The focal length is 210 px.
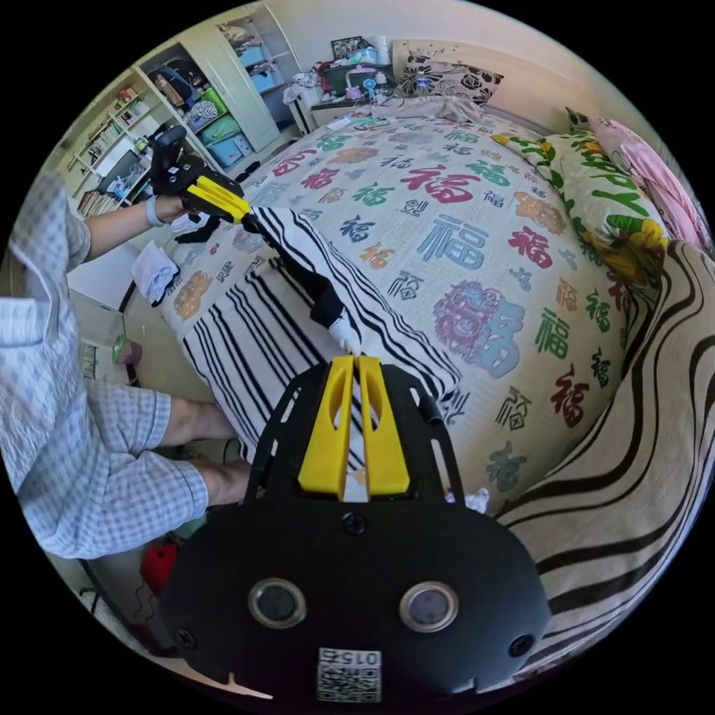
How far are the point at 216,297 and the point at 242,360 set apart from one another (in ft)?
0.694

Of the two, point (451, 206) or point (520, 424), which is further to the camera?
point (451, 206)

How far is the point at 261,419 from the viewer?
339 mm

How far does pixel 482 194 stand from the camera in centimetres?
34.5

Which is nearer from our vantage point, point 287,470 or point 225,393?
point 287,470

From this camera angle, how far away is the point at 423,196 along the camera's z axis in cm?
36.8

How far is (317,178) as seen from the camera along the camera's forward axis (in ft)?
1.508

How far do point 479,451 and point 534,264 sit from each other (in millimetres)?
369

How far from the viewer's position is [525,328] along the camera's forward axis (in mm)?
284

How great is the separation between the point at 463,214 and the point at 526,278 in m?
0.185

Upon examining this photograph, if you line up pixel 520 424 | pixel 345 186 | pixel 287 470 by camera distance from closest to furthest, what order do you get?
1. pixel 287 470
2. pixel 520 424
3. pixel 345 186

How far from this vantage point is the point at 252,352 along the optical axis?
1.204 feet

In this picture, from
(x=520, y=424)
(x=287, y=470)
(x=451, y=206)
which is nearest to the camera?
(x=287, y=470)

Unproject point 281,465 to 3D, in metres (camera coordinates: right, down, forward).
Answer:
(-0.026, 0.035, 0.063)

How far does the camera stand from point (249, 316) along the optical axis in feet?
1.273

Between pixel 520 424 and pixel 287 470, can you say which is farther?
pixel 520 424

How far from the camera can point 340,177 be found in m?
0.439

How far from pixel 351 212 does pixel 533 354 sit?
1.501ft

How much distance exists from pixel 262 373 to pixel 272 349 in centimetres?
4.6

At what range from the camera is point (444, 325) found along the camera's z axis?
307mm

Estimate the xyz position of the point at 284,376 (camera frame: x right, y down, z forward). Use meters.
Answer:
(-0.127, 0.023, 0.342)

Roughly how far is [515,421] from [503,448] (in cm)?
4.7

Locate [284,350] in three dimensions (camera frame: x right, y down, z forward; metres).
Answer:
(-0.131, -0.022, 0.352)
